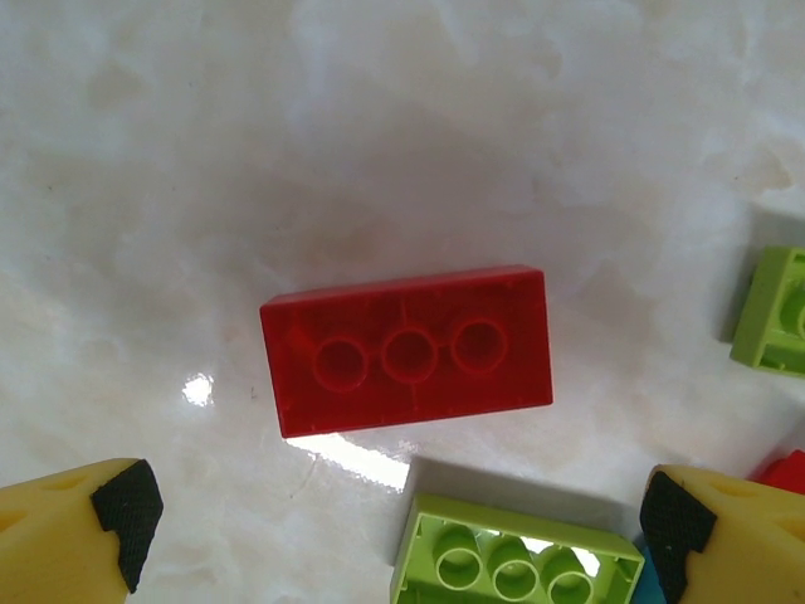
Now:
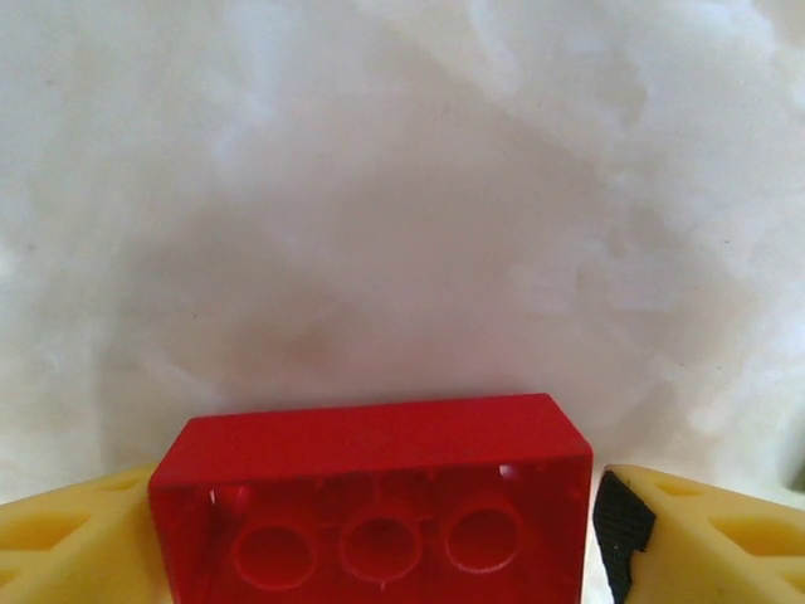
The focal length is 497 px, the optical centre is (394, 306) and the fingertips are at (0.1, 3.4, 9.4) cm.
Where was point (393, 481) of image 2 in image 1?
[415, 309]
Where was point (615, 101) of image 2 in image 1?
[541, 65]
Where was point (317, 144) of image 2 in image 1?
[352, 110]
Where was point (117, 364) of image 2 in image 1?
[226, 267]
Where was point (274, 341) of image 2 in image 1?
[331, 243]
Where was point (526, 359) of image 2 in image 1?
[504, 245]
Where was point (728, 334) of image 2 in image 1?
[648, 219]
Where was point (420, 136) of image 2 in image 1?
[417, 100]
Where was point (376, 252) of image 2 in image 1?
[395, 179]
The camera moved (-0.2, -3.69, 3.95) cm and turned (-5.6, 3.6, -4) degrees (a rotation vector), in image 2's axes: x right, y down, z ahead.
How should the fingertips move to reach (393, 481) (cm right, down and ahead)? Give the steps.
Same point in image 1: (415, 309)
Lens distortion: small
Corrected for the turn = (415, 309) rotated by (5.6, -3.6, 4) degrees = (385, 261)
Disparity in y = 261 - 481 = -220 px
Pixels from centre = 261 - 306 = -45 px
Depth = (focal length * move down - pixels from centre * move ahead) / disparity = (497 * (-3.69) - (-45) * 3.95) / (-220) = (-1833.93 - (-177.75)) / (-220) = -1656.18 / (-220) = 7.5 cm
Right of the camera = (x - centre x) * depth / focal length = (393 - 394) * 7.5 / 497 = 0.0 cm
Down from the camera = (y - centre y) * depth / focal length = (481 - 306) * 7.5 / 497 = 2.6 cm
From the fingertips = (right, down, depth) - fingertips = (0.0, 2.6, 7.5) - (0.1, 3.4, 9.4) = (-0.1, -0.8, -1.9) cm
Would the fingertips close on that exact spot? maybe
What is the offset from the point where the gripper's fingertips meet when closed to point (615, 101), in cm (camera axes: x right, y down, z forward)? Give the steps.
Same point in image 1: (541, 65)
Lens distortion: small
Corrected for the turn = (541, 65) rotated by (5.6, -3.6, 4) degrees = (533, 17)
Disparity in y = 17 - 101 = -84 px
Pixels from centre = 17 - 306 = -289 px
Depth = (focal length * move down - pixels from centre * move ahead) / disparity = (497 * (-3.69) - (-289) * 3.95) / (-84) = (-1833.93 - (-1141.55)) / (-84) = -692.38 / (-84) = 8.2 cm
Right of the camera = (x - centre x) * depth / focal length = (615 - 394) * 8.2 / 497 = 3.6 cm
Down from the camera = (y - centre y) * depth / focal length = (101 - 306) * 8.2 / 497 = -3.4 cm
From the fingertips = (right, down, depth) - fingertips = (3.6, -3.4, 8.2) - (0.1, 3.4, 9.4) = (3.5, -6.8, -1.2) cm
Would the fingertips close on that exact spot? no
